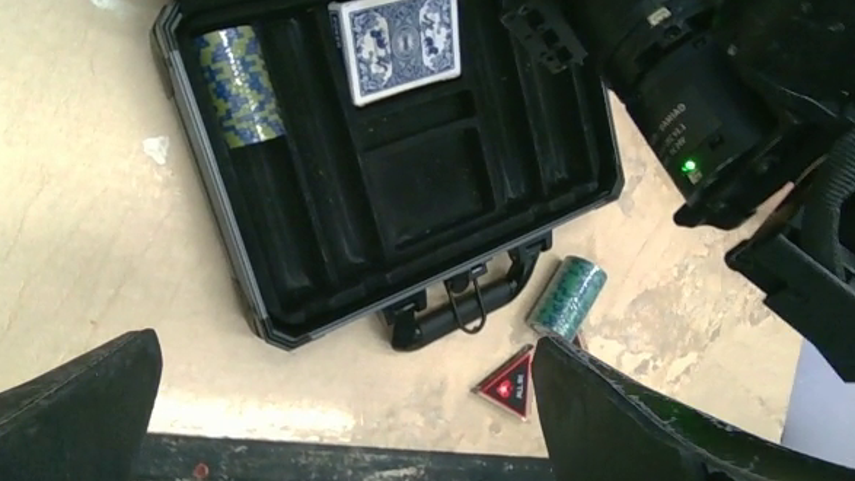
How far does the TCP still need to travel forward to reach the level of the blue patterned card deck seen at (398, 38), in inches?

12.1 in

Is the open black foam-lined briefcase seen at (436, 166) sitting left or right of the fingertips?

Right

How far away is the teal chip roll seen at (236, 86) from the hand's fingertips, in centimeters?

25.6 cm

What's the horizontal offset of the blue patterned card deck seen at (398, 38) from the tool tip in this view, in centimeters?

2.2 cm right

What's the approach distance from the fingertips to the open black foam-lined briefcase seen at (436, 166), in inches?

10.9 in

